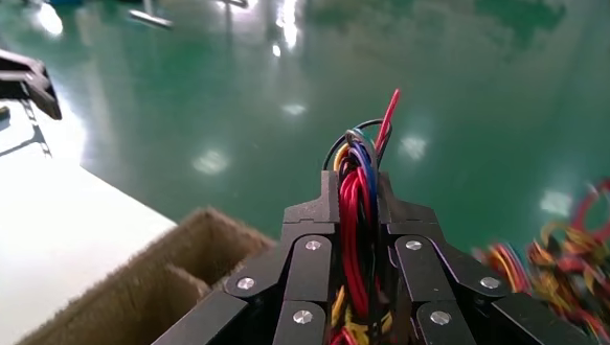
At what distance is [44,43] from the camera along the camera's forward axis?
3.713 metres

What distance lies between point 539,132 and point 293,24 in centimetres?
228.1

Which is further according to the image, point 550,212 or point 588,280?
point 550,212

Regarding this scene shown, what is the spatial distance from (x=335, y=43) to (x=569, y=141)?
1918 millimetres

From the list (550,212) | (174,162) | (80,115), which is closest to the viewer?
(550,212)

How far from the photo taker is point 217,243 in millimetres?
655

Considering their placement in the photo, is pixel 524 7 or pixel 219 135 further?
pixel 524 7

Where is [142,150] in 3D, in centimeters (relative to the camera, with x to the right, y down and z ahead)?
(-89.0, -12.3, 255.6)

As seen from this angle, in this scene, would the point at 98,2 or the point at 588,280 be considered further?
the point at 98,2

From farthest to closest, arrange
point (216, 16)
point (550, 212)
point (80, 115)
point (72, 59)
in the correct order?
point (216, 16) > point (72, 59) > point (80, 115) > point (550, 212)

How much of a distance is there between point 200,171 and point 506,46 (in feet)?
9.201

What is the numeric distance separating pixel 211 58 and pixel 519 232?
8.164 feet

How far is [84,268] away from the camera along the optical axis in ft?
3.040

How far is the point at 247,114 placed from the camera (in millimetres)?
2841

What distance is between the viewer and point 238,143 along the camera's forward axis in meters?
2.595

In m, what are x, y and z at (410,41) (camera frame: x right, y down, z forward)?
(0.885, -1.098, 3.798)

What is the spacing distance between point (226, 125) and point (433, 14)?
2.676 m

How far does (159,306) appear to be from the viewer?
61.1 centimetres

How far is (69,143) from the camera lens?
8.577 ft

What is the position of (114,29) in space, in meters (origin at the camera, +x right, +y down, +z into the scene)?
(-1.599, -1.201, 3.923)

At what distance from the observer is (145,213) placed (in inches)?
41.62

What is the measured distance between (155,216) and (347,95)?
84.86 inches

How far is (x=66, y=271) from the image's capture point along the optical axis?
36.21 inches
